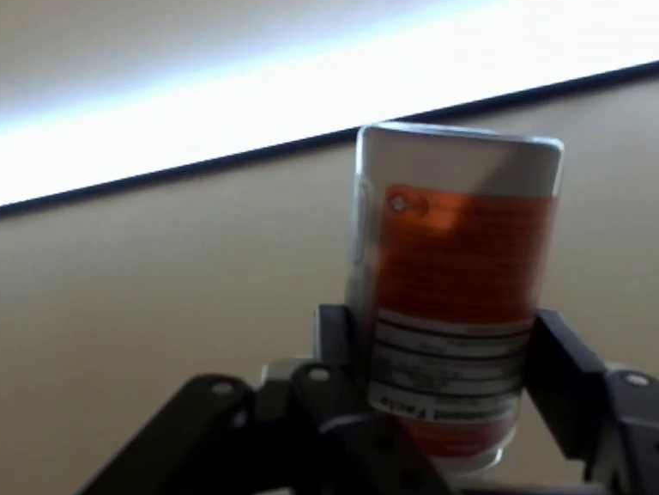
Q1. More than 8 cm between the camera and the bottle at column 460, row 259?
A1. Yes

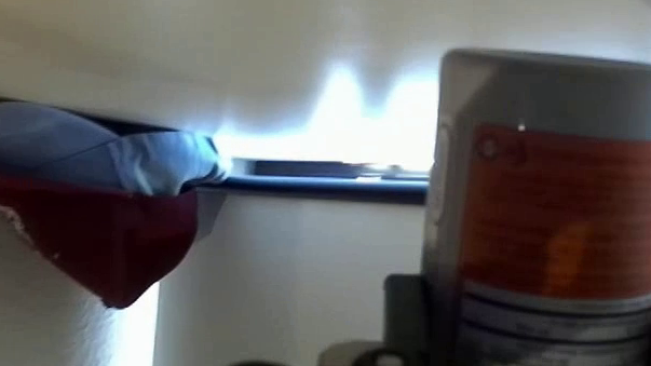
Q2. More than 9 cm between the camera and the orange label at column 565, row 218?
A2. Yes

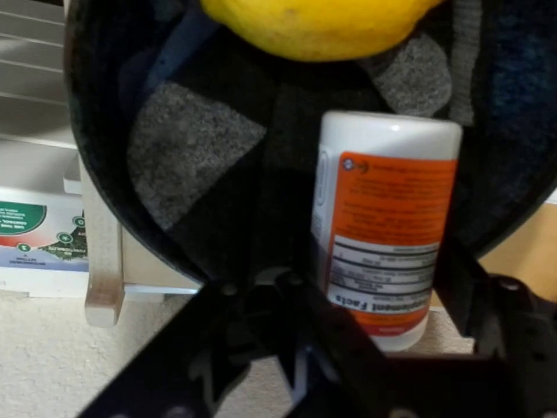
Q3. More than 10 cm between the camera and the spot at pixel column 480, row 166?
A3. Yes

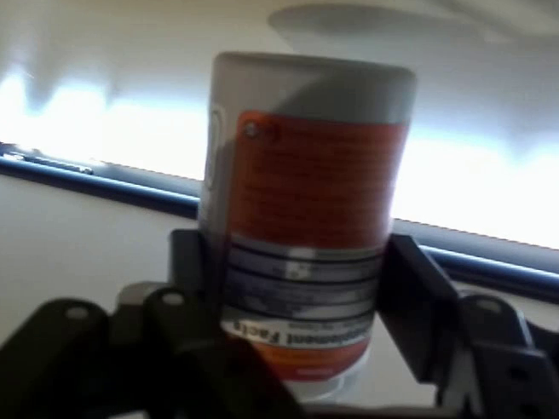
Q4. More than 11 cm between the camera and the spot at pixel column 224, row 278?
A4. Yes

